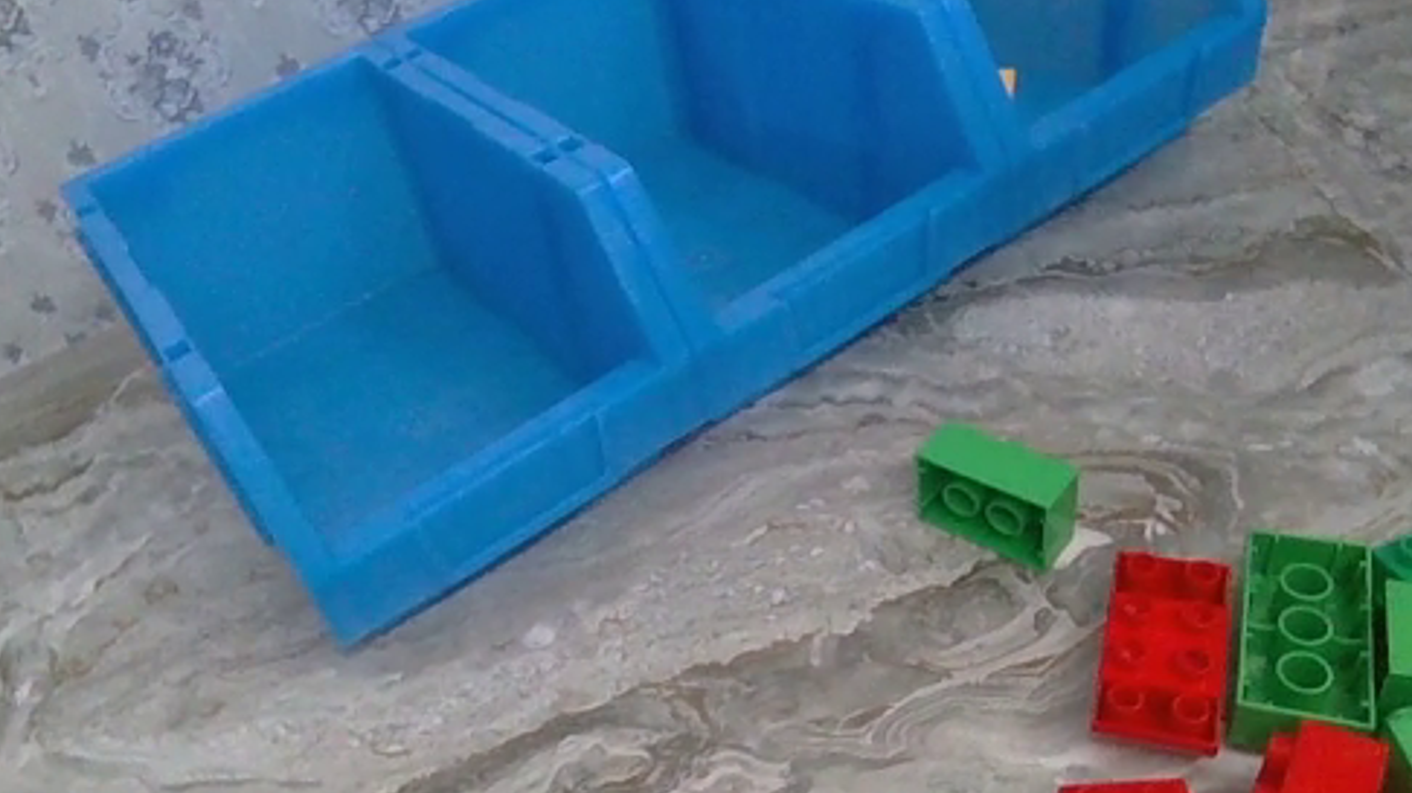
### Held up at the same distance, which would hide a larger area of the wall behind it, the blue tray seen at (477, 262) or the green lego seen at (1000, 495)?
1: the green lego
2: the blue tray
2

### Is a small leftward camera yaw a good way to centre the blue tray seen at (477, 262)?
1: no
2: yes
2

